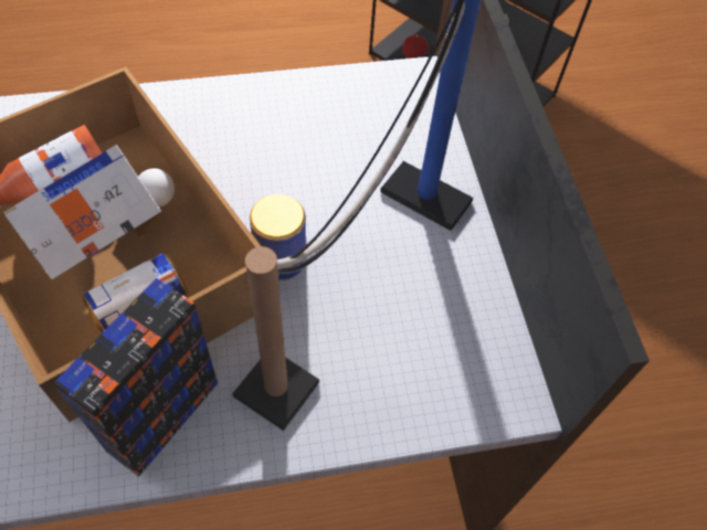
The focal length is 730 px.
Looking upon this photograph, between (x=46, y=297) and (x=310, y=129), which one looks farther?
(x=310, y=129)

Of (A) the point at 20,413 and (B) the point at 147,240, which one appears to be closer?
(A) the point at 20,413

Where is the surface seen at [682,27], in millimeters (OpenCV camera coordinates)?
(1063, -770, 2374)

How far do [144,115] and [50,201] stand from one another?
0.247m

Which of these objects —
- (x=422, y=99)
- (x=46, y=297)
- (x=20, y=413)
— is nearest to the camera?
(x=422, y=99)

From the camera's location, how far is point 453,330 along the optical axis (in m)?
1.005

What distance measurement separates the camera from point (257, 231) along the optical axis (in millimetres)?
947

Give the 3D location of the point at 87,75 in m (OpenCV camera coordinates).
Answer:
(-0.778, -0.555, 2.148)

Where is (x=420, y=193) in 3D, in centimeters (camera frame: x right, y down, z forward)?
(10.0, -10.7, 109.9)

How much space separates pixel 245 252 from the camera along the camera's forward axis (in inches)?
38.56

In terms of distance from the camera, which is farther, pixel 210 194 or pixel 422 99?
pixel 210 194

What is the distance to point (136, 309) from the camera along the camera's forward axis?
758 mm

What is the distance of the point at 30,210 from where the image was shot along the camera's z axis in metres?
0.912

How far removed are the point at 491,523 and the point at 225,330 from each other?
0.667 meters

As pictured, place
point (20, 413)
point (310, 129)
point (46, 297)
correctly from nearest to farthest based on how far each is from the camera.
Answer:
1. point (20, 413)
2. point (46, 297)
3. point (310, 129)

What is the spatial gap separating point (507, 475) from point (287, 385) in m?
0.457

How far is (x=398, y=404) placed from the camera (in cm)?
94.5

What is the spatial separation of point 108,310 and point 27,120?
321 mm

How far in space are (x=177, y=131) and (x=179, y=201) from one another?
5.57 inches

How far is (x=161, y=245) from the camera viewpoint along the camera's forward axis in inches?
41.48

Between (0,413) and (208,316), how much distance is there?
28.4cm

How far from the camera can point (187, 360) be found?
82.6cm

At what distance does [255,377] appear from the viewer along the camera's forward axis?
941 mm
